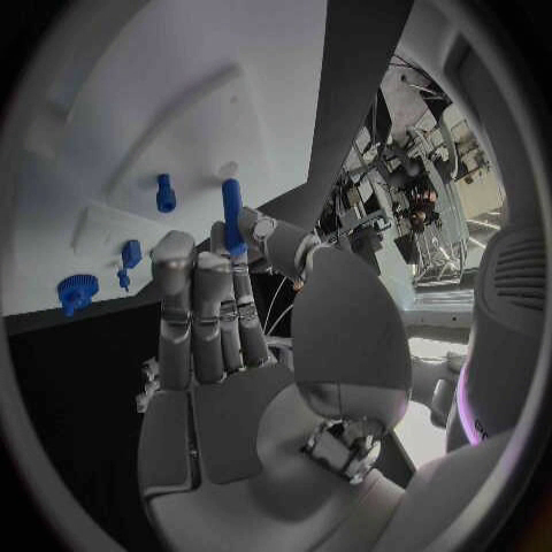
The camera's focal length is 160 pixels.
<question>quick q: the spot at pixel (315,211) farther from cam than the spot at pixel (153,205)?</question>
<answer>yes</answer>
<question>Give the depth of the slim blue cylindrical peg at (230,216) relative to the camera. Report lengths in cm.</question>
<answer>~12.1 cm</answer>
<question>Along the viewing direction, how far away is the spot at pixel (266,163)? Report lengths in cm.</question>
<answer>~13.8 cm</answer>
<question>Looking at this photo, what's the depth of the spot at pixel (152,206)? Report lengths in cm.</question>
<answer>~10.2 cm</answer>
